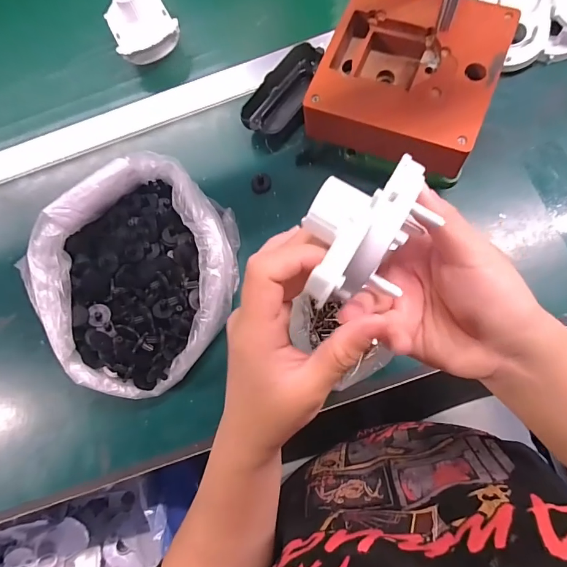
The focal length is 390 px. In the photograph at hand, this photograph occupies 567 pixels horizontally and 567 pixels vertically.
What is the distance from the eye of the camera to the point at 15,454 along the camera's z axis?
37.1 centimetres

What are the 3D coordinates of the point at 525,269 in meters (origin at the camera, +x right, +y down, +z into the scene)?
(0.229, -0.012, 0.357)

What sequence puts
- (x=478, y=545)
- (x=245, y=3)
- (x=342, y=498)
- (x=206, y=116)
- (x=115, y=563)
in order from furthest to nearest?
(x=245, y=3), (x=115, y=563), (x=206, y=116), (x=342, y=498), (x=478, y=545)

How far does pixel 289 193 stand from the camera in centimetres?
40.2

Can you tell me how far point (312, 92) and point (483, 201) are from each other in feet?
0.637

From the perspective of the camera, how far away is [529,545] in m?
0.177

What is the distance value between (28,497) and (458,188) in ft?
1.663

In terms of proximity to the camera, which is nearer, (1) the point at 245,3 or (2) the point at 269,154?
(2) the point at 269,154

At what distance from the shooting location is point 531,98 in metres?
0.399

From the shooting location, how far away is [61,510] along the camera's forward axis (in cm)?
61.6

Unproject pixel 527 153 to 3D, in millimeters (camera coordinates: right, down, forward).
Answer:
(243, -128, 382)

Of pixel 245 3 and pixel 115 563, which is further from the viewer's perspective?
pixel 245 3

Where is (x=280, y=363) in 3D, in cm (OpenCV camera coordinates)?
(-0.1, 4.0, 18.7)

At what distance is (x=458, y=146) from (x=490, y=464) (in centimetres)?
25.0

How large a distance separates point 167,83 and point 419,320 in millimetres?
440

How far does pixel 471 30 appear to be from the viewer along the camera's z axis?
34.1cm

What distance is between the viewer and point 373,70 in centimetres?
38.5

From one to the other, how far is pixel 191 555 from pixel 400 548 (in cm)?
15.0

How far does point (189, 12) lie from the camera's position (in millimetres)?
1799

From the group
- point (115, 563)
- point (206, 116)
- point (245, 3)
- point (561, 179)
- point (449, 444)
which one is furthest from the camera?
point (245, 3)

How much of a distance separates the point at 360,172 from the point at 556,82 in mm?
226

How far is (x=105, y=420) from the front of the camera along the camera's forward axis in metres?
0.375

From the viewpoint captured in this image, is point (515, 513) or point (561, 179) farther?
point (561, 179)
